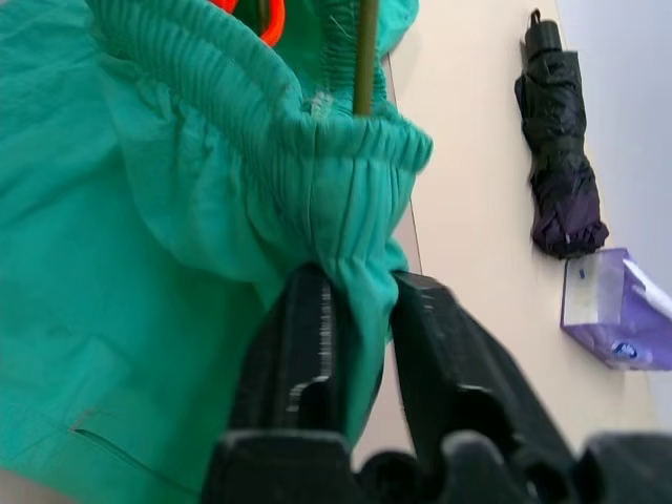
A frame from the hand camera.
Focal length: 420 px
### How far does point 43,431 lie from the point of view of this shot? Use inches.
6.6 inches

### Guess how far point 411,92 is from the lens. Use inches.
14.9 inches

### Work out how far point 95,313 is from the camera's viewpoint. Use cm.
18.6 centimetres

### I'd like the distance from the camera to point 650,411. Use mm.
502 millimetres

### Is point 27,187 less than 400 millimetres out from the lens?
Yes

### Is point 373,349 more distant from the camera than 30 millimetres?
Yes

